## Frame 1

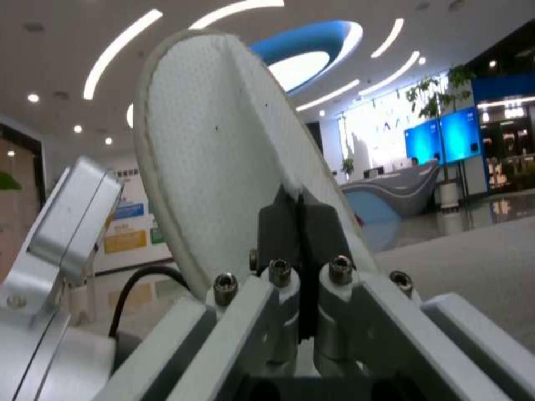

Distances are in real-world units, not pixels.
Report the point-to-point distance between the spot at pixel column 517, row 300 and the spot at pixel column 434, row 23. approximately 399 cm
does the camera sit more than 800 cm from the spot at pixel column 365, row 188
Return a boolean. false
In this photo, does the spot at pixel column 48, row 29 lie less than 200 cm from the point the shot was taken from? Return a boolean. false
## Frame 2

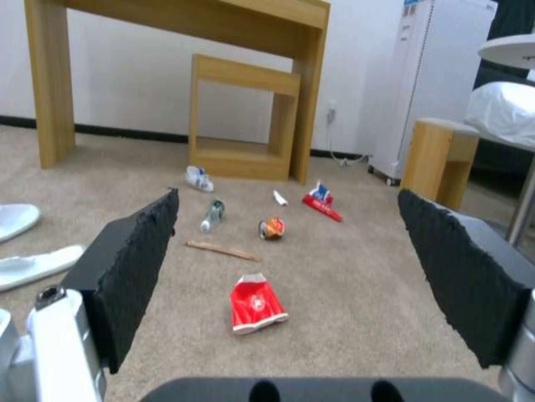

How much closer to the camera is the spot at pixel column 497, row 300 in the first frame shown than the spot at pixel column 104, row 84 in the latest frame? 46 cm
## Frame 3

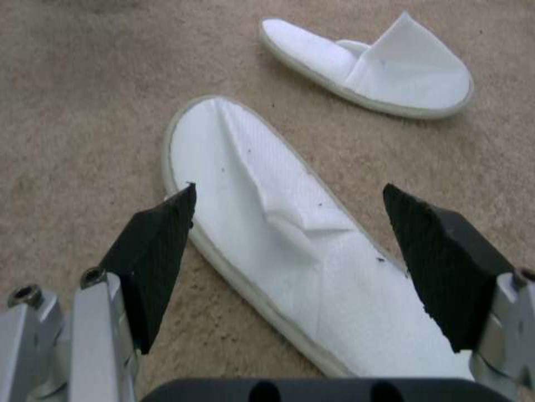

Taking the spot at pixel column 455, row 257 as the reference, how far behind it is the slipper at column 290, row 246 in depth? approximately 8 cm
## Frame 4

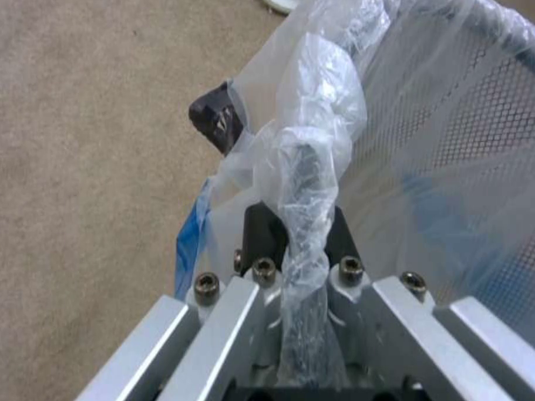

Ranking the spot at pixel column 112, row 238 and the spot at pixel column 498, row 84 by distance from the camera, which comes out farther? the spot at pixel column 112, row 238
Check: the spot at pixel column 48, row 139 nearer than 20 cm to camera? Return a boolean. false
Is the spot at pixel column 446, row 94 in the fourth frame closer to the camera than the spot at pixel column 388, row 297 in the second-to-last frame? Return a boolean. false
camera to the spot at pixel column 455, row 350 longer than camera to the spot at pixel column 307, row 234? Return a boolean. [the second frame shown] false
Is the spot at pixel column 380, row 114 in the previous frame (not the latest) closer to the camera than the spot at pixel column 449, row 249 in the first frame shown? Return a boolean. true
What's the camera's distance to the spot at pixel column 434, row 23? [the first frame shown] approximately 410 cm
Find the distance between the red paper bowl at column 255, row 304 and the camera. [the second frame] approximately 68 cm
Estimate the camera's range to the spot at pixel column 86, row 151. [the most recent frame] approximately 46 cm
